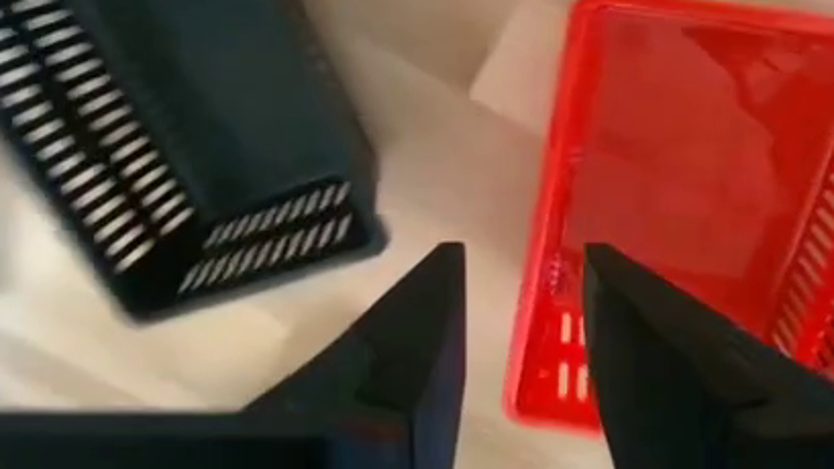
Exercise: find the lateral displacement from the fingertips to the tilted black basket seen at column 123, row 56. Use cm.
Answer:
13.9 cm left.
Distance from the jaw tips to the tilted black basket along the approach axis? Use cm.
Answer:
14.8 cm.
